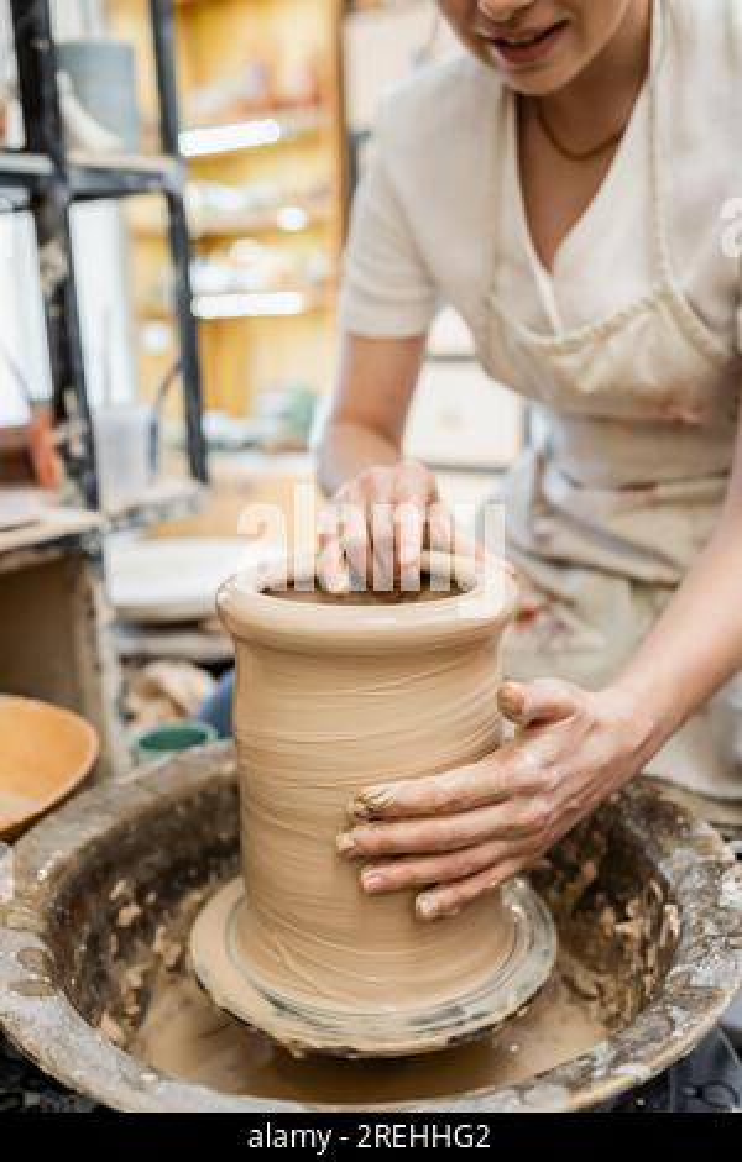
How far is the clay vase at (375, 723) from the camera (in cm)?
80.9
